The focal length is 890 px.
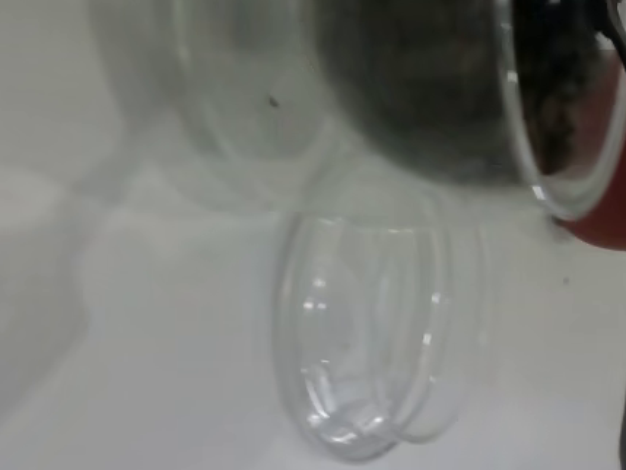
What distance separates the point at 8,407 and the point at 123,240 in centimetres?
3.8

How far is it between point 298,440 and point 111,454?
6.8cm

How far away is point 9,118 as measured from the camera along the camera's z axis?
16.1 centimetres

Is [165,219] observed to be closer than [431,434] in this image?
Yes

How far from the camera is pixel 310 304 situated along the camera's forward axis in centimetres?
24.2

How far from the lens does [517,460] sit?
1.278 feet

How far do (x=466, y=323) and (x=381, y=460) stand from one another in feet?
0.235

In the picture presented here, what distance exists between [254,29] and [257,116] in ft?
0.072

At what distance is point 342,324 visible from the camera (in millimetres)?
257

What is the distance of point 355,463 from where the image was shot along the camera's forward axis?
10.66 inches

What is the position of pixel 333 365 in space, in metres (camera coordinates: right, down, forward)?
(0.006, 0.037, 0.255)

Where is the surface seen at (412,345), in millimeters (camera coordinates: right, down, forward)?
(33, 37, 296)

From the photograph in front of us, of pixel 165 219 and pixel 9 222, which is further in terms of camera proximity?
pixel 165 219

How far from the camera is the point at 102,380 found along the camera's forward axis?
184mm

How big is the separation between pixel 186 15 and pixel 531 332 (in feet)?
0.829

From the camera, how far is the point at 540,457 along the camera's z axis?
0.414 meters

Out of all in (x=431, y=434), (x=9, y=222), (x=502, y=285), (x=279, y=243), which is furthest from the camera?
(x=502, y=285)

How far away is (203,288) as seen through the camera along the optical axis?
20.7 centimetres

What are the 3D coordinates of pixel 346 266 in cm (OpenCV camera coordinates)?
(1.0, 0.9, 25.6)

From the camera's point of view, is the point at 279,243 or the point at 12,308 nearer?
the point at 12,308

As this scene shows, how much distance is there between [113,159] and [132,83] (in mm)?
16

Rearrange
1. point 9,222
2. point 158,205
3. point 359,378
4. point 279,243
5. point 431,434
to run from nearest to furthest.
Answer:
point 9,222
point 158,205
point 279,243
point 359,378
point 431,434

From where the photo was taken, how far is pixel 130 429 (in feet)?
0.628
